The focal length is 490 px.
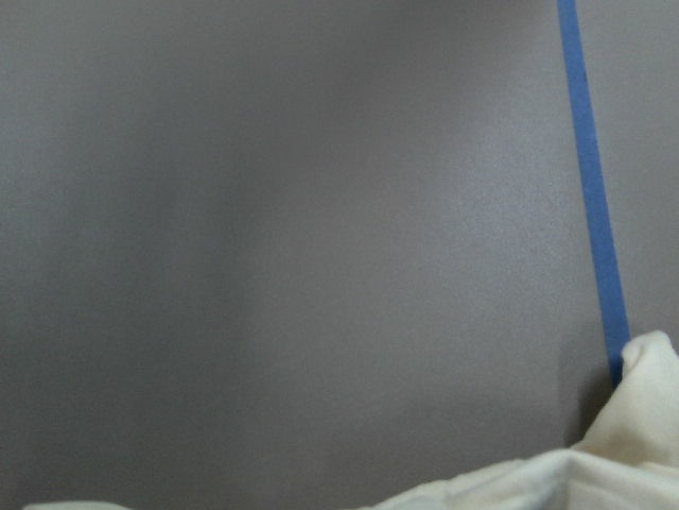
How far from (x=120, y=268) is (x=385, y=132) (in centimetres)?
13.3

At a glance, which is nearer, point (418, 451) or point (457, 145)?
point (418, 451)

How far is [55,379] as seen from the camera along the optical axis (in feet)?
0.61

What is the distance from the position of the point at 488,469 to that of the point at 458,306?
0.198ft

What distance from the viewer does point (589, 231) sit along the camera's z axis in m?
0.21

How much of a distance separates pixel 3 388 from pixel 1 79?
15.8 centimetres

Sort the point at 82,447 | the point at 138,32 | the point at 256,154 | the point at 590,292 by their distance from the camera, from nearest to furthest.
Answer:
the point at 82,447 → the point at 590,292 → the point at 256,154 → the point at 138,32

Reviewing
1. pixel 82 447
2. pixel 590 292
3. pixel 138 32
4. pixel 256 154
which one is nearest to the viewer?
pixel 82 447

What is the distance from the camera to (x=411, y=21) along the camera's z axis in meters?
0.26

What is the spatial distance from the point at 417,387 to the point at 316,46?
178 millimetres

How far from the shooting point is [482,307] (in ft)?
0.65

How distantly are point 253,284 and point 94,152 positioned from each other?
0.334 feet

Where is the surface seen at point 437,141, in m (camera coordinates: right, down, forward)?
(0.046, -0.053, 0.231)

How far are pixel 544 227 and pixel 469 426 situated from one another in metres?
0.09

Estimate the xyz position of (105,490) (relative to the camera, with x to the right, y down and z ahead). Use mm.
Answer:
(-82, 82, 170)

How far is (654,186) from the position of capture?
0.727 ft

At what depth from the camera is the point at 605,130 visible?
0.769 feet

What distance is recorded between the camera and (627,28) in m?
0.26

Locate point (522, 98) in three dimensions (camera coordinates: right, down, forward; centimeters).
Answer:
(9.0, -7.7, 24.2)

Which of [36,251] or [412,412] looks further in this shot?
[36,251]

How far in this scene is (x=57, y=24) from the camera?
262mm

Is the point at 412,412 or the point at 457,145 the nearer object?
the point at 412,412

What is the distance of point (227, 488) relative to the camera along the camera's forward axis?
170mm
